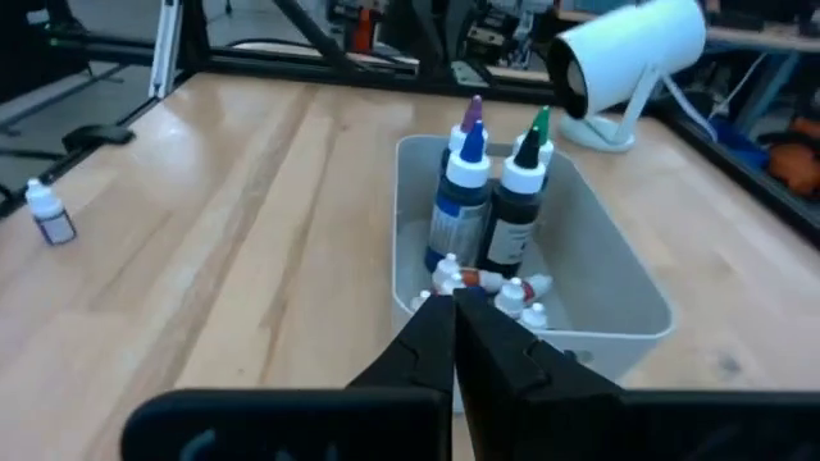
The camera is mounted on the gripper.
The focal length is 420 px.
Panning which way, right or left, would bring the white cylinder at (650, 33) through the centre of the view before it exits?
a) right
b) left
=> a
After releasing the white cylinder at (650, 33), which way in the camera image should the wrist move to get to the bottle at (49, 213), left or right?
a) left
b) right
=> a
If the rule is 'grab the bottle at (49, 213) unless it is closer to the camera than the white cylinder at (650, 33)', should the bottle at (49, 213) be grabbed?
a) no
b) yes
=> a
